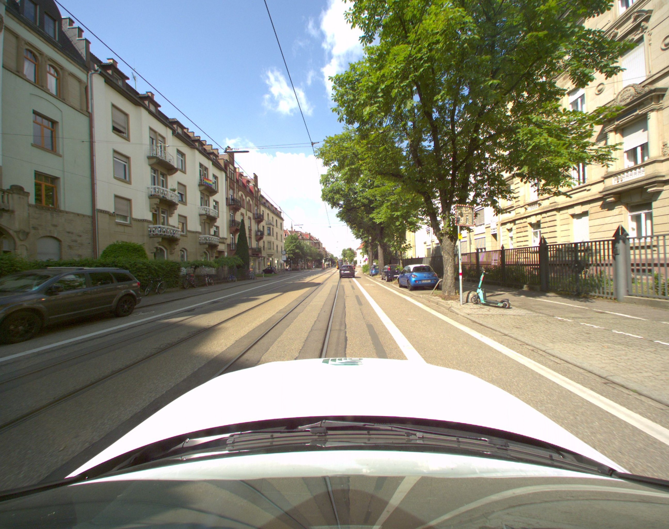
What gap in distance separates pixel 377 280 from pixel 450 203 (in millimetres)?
15875

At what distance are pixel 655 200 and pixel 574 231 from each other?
14.3 feet

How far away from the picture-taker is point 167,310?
32.4 feet

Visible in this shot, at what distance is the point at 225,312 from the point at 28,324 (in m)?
4.44

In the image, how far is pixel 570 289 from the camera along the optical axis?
10.7 metres

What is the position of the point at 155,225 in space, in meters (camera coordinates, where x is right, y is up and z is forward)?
(-16.24, 3.25, 22.11)

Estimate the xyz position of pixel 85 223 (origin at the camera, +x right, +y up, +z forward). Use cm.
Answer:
(-1728, 269, 1706)

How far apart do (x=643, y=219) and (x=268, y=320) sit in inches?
708

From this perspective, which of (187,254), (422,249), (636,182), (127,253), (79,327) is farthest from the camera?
(422,249)

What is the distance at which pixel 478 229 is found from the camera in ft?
88.8

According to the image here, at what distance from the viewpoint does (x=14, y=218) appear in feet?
38.9

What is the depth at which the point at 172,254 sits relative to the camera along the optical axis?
82.8 feet

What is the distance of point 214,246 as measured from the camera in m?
32.1

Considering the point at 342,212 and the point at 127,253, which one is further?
the point at 342,212

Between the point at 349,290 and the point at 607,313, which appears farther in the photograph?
the point at 349,290

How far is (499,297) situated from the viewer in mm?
9788

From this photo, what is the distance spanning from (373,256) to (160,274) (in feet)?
126

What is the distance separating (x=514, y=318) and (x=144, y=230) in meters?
26.7

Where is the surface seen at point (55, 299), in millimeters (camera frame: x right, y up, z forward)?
(-7457, -936, 6580)

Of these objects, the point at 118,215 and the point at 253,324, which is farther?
the point at 118,215

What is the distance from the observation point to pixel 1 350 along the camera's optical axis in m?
5.25

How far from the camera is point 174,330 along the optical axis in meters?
6.21

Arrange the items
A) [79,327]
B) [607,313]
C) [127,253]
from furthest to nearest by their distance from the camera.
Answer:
1. [127,253]
2. [79,327]
3. [607,313]
